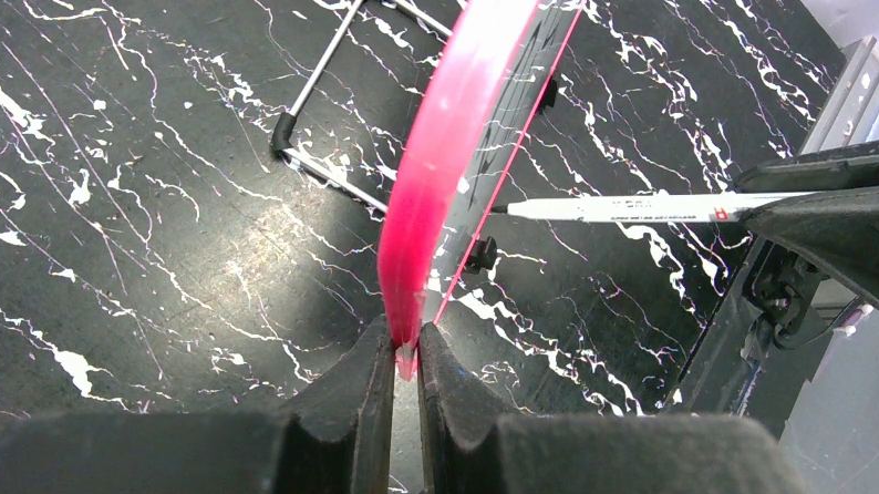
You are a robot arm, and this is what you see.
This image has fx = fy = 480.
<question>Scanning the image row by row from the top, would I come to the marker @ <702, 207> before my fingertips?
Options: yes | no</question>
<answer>yes</answer>
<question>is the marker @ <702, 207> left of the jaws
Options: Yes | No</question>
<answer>No</answer>
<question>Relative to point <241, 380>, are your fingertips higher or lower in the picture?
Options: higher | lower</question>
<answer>higher</answer>
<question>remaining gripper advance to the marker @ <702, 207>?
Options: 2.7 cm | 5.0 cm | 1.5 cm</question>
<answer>5.0 cm</answer>
